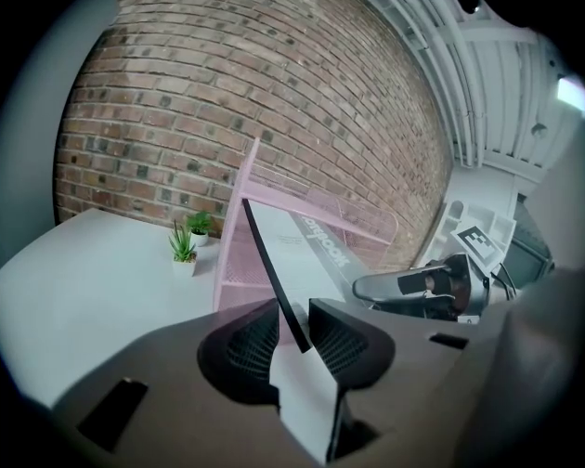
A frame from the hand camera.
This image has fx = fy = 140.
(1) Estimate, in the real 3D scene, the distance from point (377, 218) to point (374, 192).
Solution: Roughly 646 millimetres
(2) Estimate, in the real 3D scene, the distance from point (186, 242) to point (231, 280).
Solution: Roughly 203 millimetres
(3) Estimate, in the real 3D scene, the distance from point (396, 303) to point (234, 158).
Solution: Roughly 516 millimetres
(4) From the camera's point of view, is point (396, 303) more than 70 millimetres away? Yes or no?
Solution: Yes
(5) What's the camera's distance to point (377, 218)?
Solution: Roughly 221 millimetres
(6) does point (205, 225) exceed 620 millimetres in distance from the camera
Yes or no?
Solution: No
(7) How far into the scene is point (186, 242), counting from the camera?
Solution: Roughly 244 millimetres
